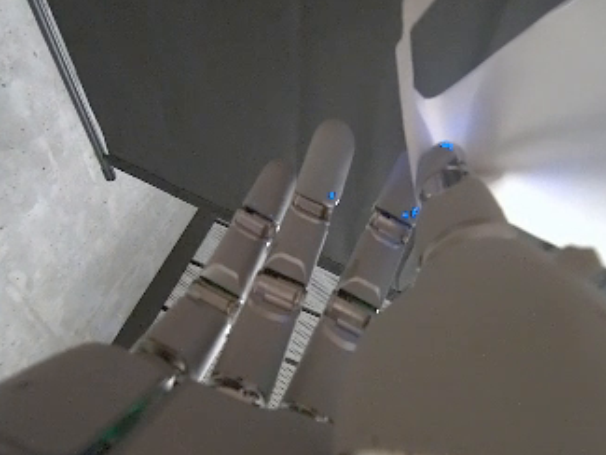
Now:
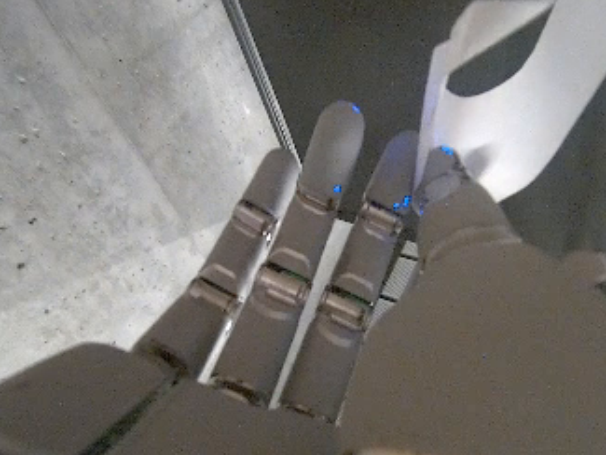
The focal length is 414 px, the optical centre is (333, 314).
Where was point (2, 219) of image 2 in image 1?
out of view
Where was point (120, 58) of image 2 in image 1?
out of view
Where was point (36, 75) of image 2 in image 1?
out of view
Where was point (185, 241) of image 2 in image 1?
out of view
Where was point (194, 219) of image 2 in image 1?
out of view
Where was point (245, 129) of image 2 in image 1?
[12, 46]
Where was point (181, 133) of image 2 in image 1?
out of view
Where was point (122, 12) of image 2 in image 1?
out of view
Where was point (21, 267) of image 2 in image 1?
out of view
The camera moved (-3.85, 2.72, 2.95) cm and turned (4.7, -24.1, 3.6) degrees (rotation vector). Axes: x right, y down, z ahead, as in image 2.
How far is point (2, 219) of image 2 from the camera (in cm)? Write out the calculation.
Same point in image 1: out of view, so can't triangulate
Depth by eye ≈ 50.4 cm
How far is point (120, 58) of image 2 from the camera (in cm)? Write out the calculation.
Same point in image 1: out of view, so can't triangulate
Depth by eye ≈ 57.1 cm
